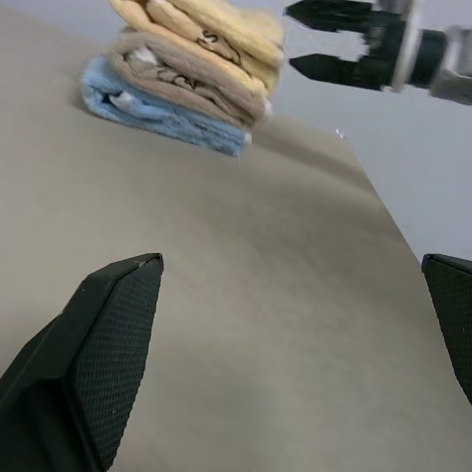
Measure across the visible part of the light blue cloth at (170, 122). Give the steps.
Physical size ≈ 15.5 cm
Endpoints: (83, 75), (232, 156)
Size in pixels = √((232 − 83)² + (156 − 75)²) = 170 px
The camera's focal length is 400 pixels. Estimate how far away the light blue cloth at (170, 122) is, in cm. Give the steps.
Distance from the camera = focal length × physical size / size in pixels = 400 × 15.5 / 170 = 36.5 cm
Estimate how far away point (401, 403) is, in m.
0.21
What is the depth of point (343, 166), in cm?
53.6
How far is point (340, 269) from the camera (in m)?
0.31
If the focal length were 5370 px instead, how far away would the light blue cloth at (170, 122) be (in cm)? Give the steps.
Distance from the camera = focal length × physical size / size in pixels = 5370 × 15.5 / 170 = 489.6 cm
